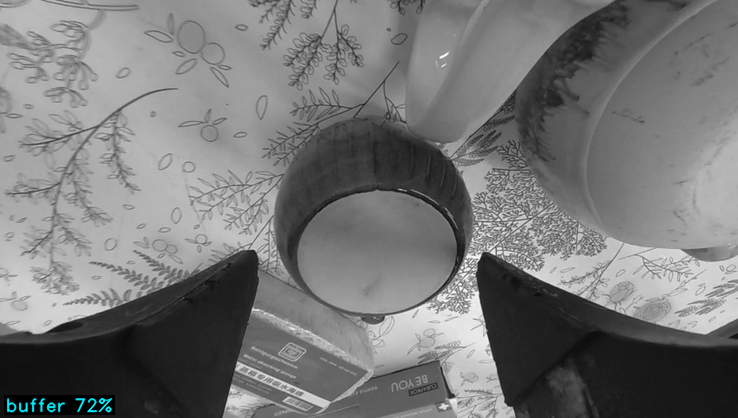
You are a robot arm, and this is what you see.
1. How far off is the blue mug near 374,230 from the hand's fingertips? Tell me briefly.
I'd put it at 0.017 m.
